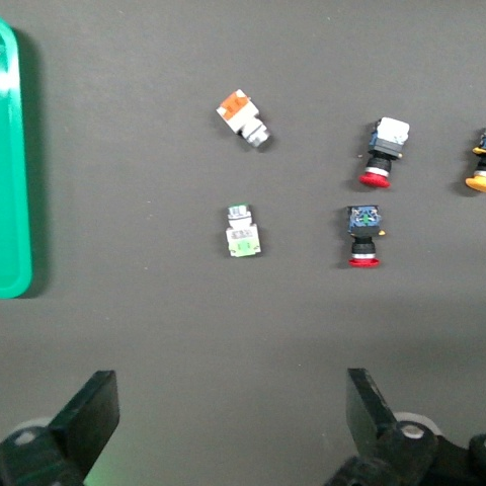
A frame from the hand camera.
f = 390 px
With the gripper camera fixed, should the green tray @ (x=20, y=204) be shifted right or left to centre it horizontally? right
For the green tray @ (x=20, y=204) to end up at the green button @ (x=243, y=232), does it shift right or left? right
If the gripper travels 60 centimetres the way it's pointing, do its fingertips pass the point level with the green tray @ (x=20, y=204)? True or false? true
